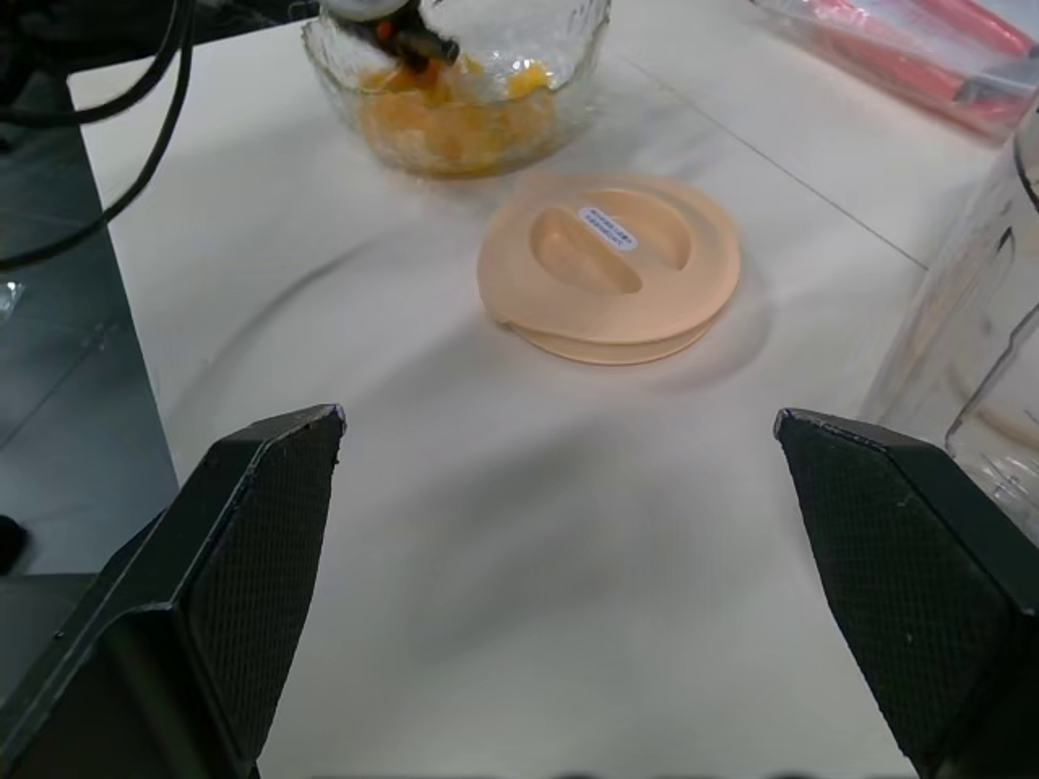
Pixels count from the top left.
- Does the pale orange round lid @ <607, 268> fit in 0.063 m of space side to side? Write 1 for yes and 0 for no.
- 0
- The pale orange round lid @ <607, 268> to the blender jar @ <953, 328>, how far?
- 0.180 m.
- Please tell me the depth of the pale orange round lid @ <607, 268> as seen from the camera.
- 0.312 m.
